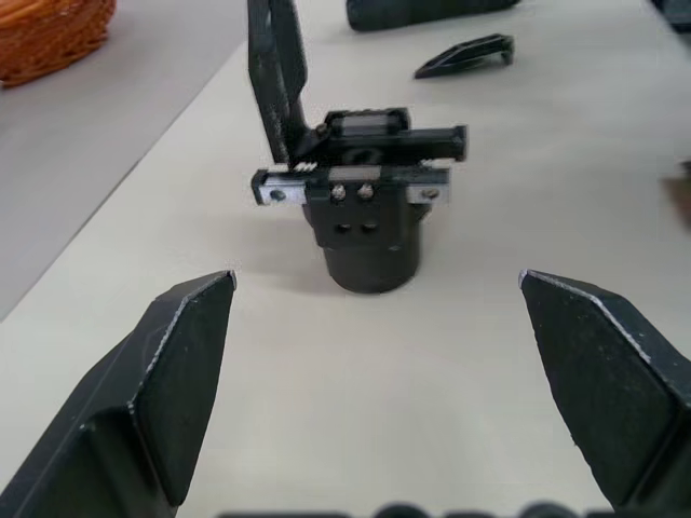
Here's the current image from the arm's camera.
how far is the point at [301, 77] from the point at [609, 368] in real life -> Roughly 0.151 m.
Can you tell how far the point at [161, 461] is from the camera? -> Roughly 0.063 m.
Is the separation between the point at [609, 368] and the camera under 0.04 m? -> No.
